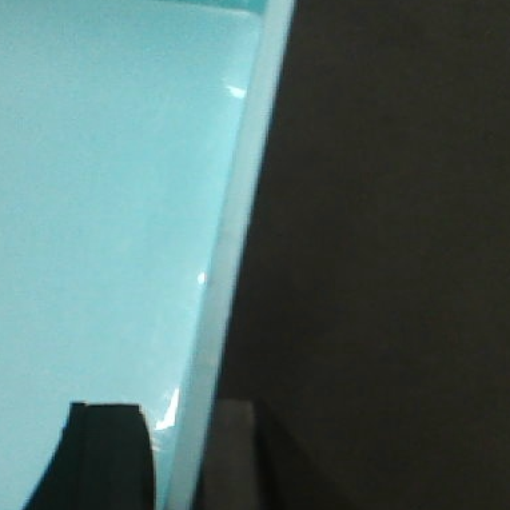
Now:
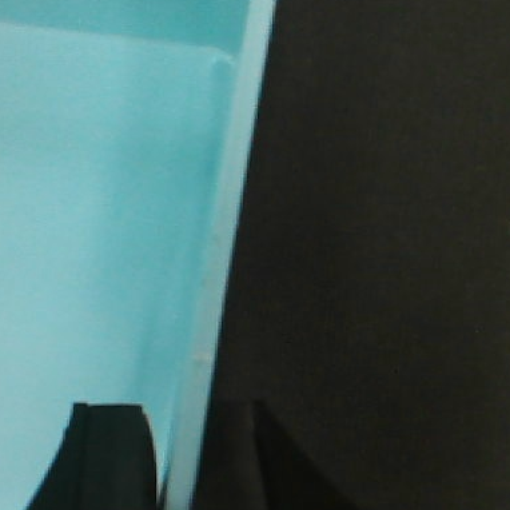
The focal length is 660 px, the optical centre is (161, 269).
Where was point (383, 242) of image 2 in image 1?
[360, 473]
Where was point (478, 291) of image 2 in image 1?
[420, 506]
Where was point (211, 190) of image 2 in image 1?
hidden
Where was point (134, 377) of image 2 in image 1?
out of view
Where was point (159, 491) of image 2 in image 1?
on the gripper
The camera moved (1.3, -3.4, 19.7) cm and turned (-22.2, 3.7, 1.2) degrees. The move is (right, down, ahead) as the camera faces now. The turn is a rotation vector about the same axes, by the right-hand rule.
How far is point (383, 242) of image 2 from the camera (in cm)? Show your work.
In image 1: (360, 473)
Lens distortion: small
With the camera's turn undone = (360, 473) rotated by (22.2, -3.7, -1.2) degrees = (308, 206)
Parallax in x = 308 - 383 = -75 px
Pixels from centre = 308 - 161 = 147 px
Depth = (focal length * move right - pixels from centre * move ahead) / parallax = (660 * 1.3 - 147 * 19.7) / (-75) = (858 - 2895.9) / (-75) = -2037.9 / (-75) = 27.2 cm
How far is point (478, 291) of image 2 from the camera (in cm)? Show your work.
In image 1: (420, 506)
Lens distortion: small
With the camera's turn undone = (420, 506) rotated by (22.2, -3.7, -1.2) degrees = (361, 234)
Parallax in x = 361 - 478 = -117 px
Pixels from centre = 361 - 161 = 200 px
Depth = (focal length * move right - pixels from centre * move ahead) / parallax = (660 * 1.3 - 200 * 19.7) / (-117) = (858 - 3940) / (-117) = -3082 / (-117) = 26.3 cm
